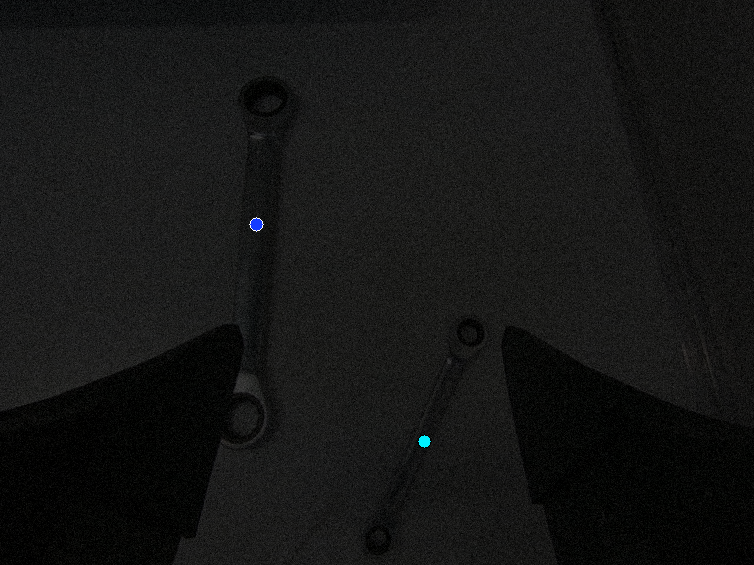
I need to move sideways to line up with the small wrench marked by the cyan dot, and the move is 1.0 inches right.
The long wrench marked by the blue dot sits 6.3 inches from the gripper's fingertips.
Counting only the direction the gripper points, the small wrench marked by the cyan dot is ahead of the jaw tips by 0.5 inches.
